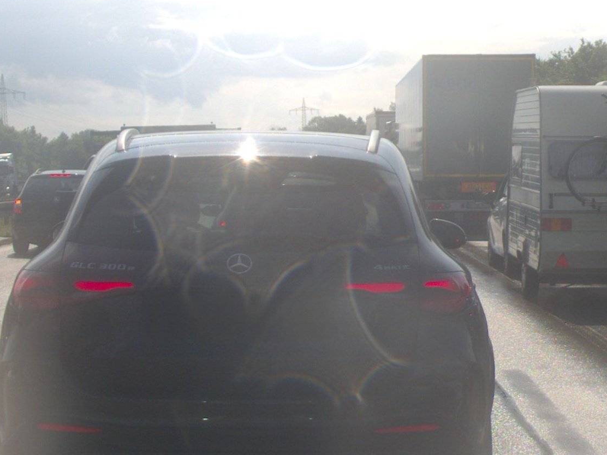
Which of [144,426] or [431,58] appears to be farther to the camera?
[431,58]

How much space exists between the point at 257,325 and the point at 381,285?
18.0 inches

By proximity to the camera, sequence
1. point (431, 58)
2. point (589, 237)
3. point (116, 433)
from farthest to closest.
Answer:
point (431, 58), point (589, 237), point (116, 433)

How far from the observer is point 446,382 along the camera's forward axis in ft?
20.7

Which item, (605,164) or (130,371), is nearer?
(130,371)

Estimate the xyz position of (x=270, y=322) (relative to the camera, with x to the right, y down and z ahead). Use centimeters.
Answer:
(-11, 33, 650)

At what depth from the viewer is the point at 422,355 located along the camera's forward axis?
6384 millimetres

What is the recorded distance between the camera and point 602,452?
32.5 feet

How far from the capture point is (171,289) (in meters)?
6.34

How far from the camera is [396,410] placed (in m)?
6.33

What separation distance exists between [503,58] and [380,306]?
118ft

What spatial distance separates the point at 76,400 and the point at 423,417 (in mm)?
1188

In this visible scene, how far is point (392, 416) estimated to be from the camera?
633 cm

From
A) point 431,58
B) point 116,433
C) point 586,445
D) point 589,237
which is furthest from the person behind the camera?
point 431,58

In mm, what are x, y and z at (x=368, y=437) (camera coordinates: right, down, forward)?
(218, 702, 6296)

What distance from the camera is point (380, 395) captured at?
250 inches

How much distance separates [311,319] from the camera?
6.47 metres

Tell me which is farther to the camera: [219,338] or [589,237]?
[589,237]

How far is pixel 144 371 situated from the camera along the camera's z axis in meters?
6.39

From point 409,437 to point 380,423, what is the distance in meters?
0.11

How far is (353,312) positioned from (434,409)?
16.9 inches

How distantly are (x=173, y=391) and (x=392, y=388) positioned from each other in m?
0.74

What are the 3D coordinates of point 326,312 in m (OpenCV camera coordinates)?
(0.08, 0.29, 6.40)
